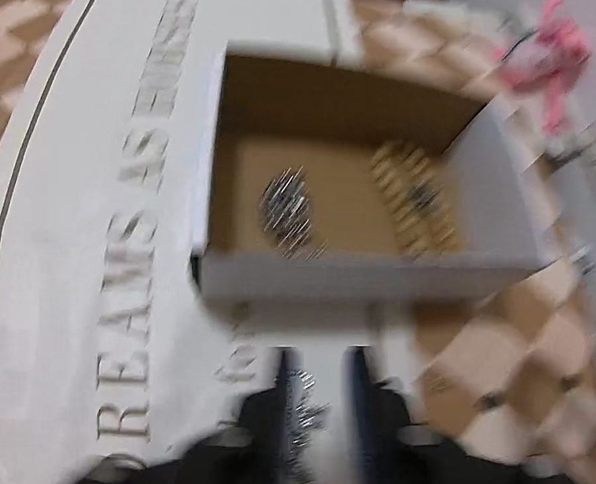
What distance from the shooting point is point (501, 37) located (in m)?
0.83

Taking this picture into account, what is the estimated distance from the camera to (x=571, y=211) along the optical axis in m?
0.77

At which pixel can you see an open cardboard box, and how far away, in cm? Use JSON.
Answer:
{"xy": [366, 270], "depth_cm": 16.9}

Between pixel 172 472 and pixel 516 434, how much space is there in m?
0.23

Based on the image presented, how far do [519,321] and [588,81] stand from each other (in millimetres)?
761

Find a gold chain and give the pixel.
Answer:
[414, 195]

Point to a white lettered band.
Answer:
(141, 267)

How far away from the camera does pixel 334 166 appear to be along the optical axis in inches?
10.26

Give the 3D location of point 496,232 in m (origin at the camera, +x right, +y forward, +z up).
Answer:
(0.123, 0.231, 0.007)

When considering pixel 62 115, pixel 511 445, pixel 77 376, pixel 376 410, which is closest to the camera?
pixel 376 410

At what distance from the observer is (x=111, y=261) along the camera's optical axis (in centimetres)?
20.4

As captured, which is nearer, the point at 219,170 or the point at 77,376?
the point at 77,376

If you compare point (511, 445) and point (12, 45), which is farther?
point (12, 45)

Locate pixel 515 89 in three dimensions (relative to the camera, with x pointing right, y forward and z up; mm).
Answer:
(490, 777, 352)

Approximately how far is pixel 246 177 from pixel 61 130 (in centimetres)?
13.1

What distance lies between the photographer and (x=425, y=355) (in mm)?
222

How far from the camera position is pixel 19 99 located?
231mm

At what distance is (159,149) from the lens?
23.9 cm

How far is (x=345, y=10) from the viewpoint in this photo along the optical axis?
34.5 centimetres

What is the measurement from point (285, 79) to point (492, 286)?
168 millimetres
